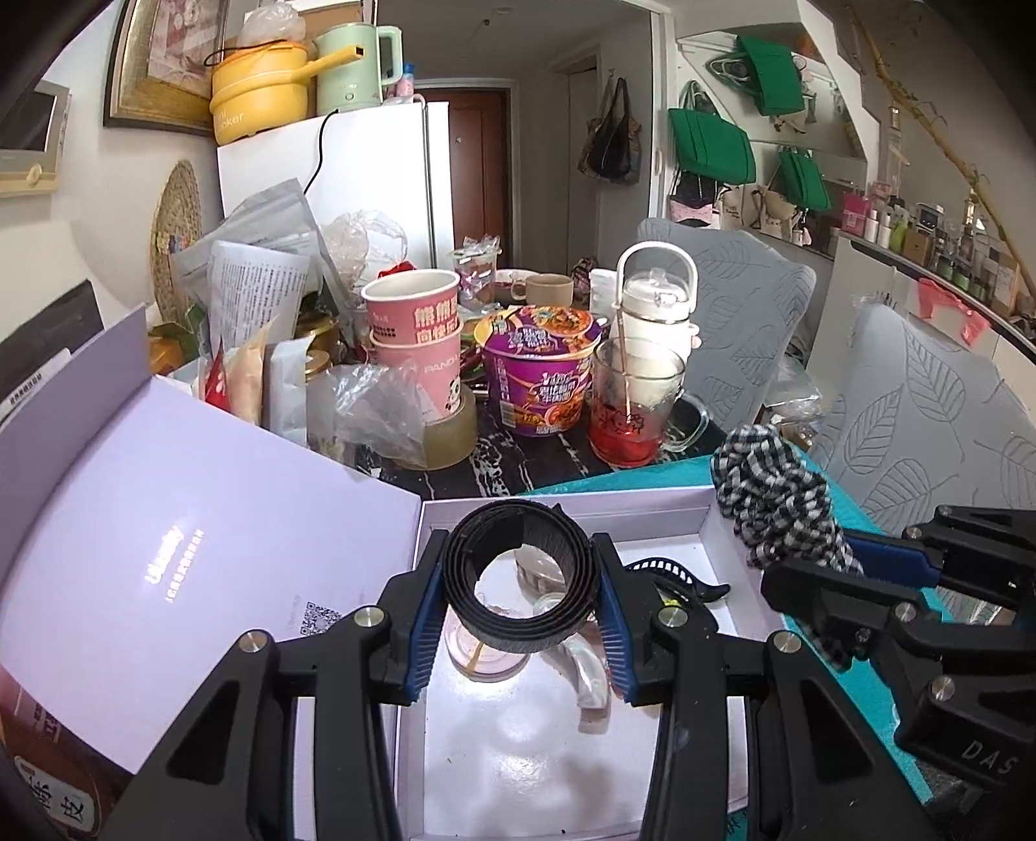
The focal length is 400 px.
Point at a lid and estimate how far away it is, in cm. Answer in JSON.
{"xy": [519, 331], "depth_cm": 40.3}
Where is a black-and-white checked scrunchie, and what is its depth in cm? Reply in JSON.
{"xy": [775, 501], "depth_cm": 9.8}
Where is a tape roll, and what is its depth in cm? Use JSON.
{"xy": [494, 530], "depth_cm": 11.0}
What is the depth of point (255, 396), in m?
0.254
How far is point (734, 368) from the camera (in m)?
0.609
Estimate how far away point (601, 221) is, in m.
2.101
